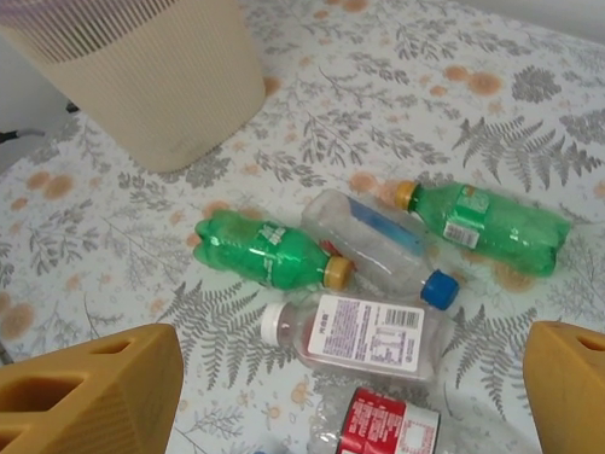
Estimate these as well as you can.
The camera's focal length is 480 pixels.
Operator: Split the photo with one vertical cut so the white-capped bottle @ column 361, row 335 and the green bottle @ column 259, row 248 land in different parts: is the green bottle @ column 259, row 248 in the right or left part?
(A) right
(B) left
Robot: B
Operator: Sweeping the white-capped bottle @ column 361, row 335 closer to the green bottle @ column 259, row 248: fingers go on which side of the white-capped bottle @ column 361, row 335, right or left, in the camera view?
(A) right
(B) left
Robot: A
